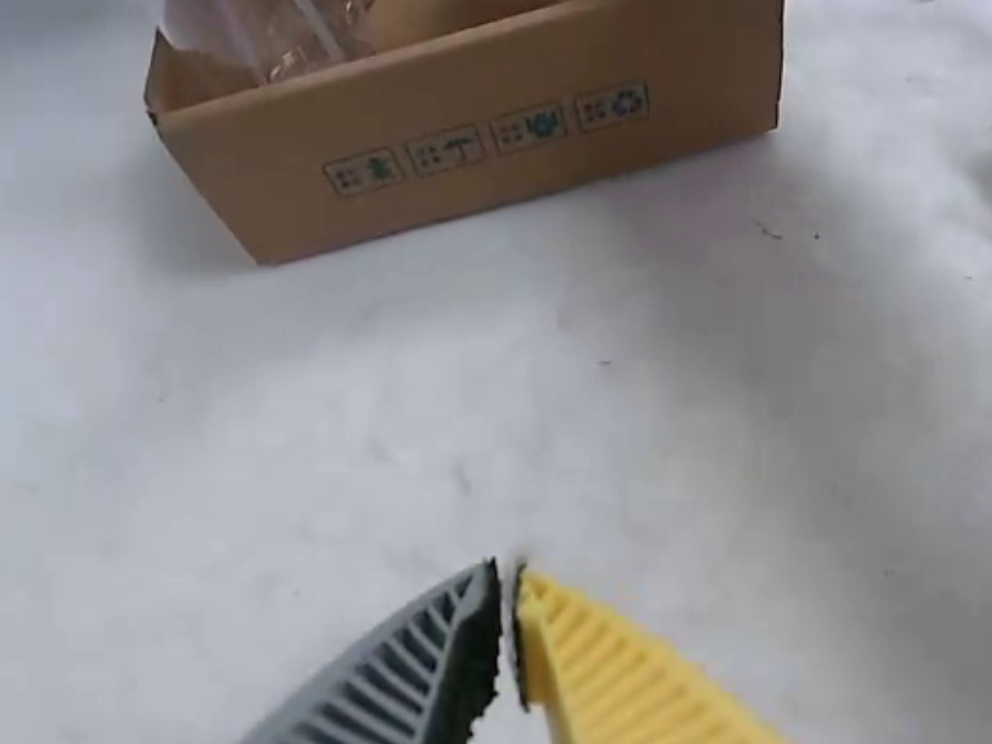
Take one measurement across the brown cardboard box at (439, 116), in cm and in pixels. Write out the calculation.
Physical span ≈ 18.4 cm
Opposite edges: (149, 116), (778, 116)
Span in the image = 778 - 149 = 629 px
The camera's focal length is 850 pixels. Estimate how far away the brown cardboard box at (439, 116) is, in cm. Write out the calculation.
Distance = focal length · physical span / span in the image = 850 · 18.4 / 629 = 24.9 cm
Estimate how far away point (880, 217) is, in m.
0.234
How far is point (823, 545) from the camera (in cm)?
19.1
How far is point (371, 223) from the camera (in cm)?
27.7
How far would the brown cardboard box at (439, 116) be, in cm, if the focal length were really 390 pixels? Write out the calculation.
Distance = focal length · physical span / span in the image = 390 · 18.4 / 629 = 11.4 cm
